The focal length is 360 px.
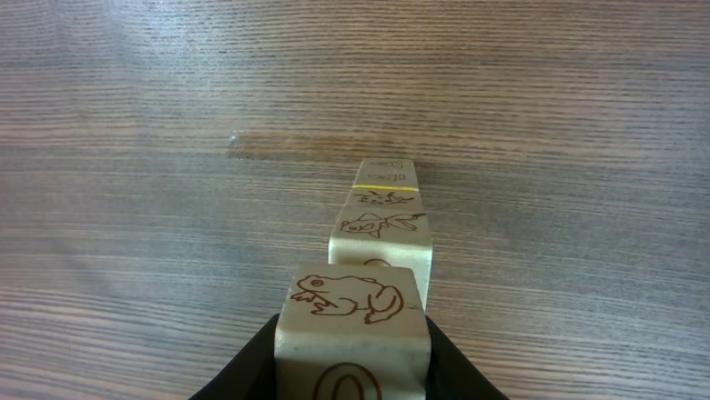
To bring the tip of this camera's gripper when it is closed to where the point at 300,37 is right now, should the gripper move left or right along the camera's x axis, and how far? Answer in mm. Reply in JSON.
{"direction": "left", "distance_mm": 29}

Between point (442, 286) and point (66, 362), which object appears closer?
point (442, 286)

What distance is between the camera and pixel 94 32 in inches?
8.37

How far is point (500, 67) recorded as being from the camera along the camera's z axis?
0.632ft

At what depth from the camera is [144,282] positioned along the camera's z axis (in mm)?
270

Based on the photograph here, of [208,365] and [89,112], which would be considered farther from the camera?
[208,365]

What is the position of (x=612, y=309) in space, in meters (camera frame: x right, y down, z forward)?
(0.169, 0.072, 0.231)

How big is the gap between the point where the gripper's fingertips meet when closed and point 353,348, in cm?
2.3

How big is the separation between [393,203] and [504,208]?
0.110m

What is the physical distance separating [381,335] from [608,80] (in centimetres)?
19.6

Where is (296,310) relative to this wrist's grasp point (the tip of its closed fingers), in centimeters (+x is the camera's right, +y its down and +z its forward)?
(-1.2, -1.0, -1.6)

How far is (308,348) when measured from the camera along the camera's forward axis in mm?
73

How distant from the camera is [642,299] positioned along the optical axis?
22.6 centimetres

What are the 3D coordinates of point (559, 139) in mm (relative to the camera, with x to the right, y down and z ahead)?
(117, -33, 201)

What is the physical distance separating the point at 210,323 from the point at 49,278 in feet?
0.438

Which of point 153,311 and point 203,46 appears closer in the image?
point 203,46

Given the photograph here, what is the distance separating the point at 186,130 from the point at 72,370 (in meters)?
0.255

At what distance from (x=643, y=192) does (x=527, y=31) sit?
11.5 cm

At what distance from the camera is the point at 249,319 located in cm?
26.9

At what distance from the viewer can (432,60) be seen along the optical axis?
0.196 metres

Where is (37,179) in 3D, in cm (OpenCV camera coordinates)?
(-22.2, -1.4, 25.1)

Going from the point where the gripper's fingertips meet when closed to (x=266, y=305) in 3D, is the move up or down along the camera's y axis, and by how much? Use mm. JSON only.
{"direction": "down", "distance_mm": 43}

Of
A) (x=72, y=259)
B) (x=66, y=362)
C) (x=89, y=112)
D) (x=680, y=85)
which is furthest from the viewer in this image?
(x=66, y=362)

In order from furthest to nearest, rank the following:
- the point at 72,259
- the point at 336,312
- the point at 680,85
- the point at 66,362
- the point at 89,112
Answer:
the point at 66,362 > the point at 72,259 > the point at 89,112 > the point at 680,85 > the point at 336,312

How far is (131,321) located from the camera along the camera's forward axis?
0.285 meters

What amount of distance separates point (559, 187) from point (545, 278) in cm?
6.1

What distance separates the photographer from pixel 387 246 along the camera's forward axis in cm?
10.5
